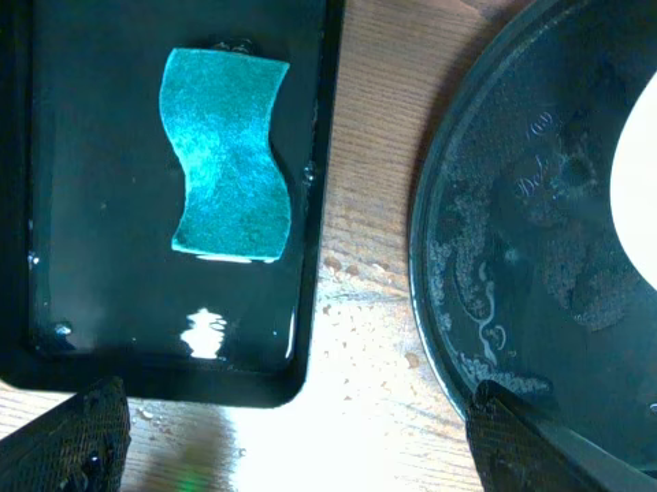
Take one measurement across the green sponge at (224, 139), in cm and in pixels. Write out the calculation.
Physical span ≈ 11.2 cm
Edges: (223, 53), (226, 258)
Span in the image = sqrt((226 - 223)^2 + (258 - 53)^2) = 205 px
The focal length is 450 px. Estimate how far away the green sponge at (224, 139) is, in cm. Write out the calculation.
Depth = focal length * physical span / span in the image = 450 * 11.2 / 205 = 24.6 cm
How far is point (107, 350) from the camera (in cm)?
29.2
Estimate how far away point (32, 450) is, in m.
0.063
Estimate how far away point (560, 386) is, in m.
0.305
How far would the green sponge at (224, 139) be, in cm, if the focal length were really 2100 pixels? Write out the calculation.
Depth = focal length * physical span / span in the image = 2100 * 11.2 / 205 = 114.7 cm
